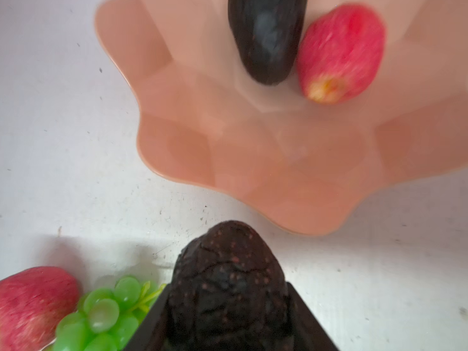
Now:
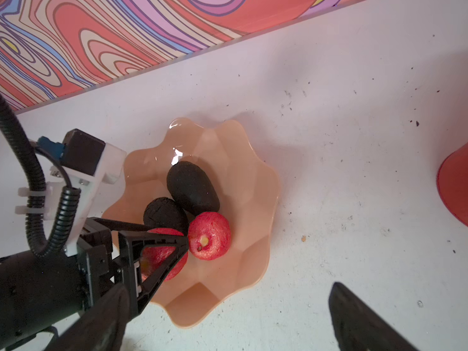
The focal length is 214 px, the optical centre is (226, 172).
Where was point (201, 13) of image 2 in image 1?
out of view
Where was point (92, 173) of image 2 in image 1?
moved
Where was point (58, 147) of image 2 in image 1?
moved
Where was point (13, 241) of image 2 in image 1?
out of view
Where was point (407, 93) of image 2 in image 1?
out of view
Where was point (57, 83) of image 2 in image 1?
out of view
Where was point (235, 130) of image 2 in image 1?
out of view
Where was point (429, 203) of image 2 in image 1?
out of view
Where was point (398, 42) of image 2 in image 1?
out of view
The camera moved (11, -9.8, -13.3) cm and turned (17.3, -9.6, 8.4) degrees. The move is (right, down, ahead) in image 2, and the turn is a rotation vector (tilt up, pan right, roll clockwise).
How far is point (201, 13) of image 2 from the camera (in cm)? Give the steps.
Match in image 1: out of view, so can't triangulate
Estimated depth ~ 43.9 cm
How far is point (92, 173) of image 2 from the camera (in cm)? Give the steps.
Match in image 1: it moved, so can't triangulate
Estimated depth ~ 16.5 cm
